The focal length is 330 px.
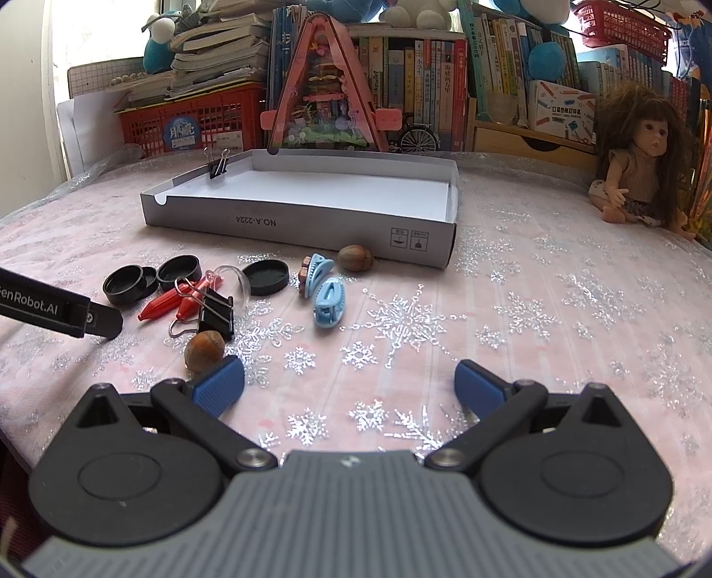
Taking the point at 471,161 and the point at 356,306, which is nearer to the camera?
the point at 356,306

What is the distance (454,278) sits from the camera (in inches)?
8.94

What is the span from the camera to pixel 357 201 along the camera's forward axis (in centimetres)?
34.6

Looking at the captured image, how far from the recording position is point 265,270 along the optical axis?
22.6 centimetres

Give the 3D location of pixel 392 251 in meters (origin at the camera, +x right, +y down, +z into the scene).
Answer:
(0.028, -0.024, 0.237)

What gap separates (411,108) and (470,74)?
13.0 centimetres

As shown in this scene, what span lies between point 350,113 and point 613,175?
16.47 inches

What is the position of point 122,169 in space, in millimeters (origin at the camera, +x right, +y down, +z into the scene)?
(-479, -240, 535)

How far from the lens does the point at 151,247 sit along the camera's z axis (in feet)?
0.858

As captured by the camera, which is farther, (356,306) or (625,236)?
(625,236)

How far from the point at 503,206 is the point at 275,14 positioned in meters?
0.513

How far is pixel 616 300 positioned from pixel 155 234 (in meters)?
0.418

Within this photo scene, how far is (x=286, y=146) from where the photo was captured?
47.6cm

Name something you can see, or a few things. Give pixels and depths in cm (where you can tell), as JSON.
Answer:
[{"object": "doll", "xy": [641, 165]}, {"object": "red basket", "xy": [196, 120], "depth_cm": 56.0}, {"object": "small binder clip", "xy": [217, 166], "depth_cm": 38.9}, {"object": "black binder clip", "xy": [216, 311], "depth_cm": 17.8}, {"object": "white cardboard tray", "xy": [312, 222], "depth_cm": 24.2}]

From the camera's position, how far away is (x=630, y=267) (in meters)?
0.251

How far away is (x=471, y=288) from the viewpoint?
0.710ft

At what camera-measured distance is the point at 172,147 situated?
60.1 cm

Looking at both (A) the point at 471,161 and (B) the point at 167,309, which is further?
(A) the point at 471,161
